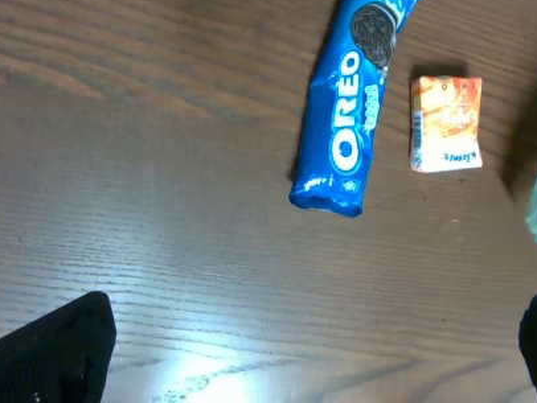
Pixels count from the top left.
Does the orange packet have a width above 10 centimeters? (yes/no)
Answer: no
Imagine sliding the barcode near [415, 114] to where the orange packet near [446, 97] is: how far left/right, up/down and forward/back does it go, by the camera's axes? Give it in centimeters. Roughly is fine.
Answer: right by 2, up by 1 and back by 1
